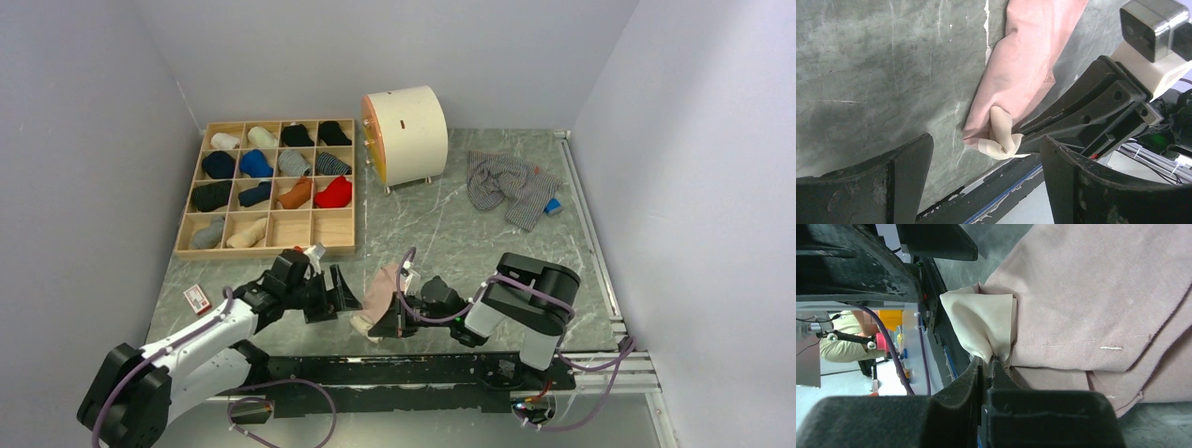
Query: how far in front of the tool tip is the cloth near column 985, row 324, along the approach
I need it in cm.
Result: 1.3 cm from the fingertips.
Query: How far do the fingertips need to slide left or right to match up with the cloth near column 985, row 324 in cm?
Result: It's 0.3 cm left.
